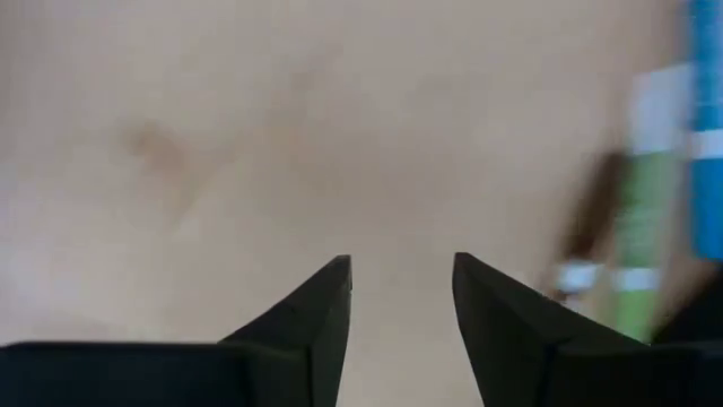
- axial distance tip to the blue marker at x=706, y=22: 72 mm.
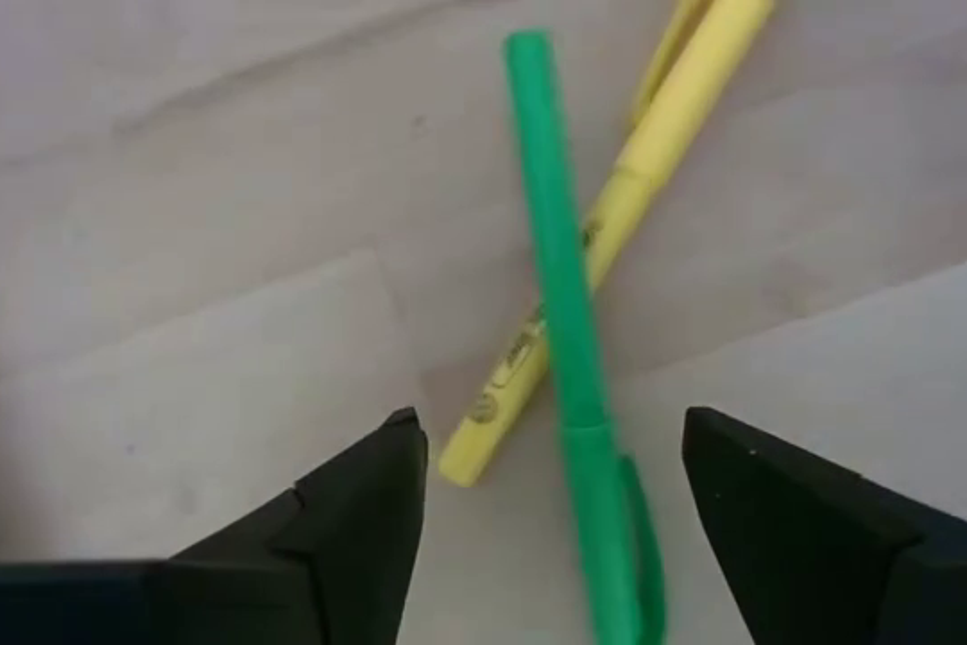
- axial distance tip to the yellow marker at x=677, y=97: 32 mm.
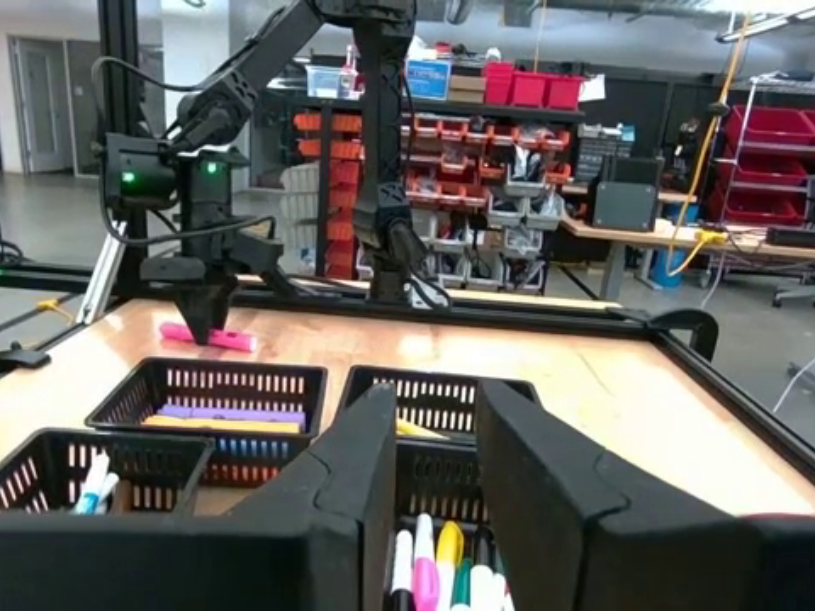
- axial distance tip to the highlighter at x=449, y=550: 158 mm.
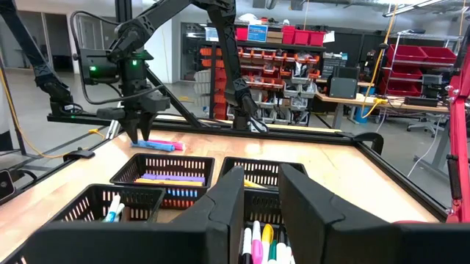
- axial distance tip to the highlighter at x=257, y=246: 135 mm.
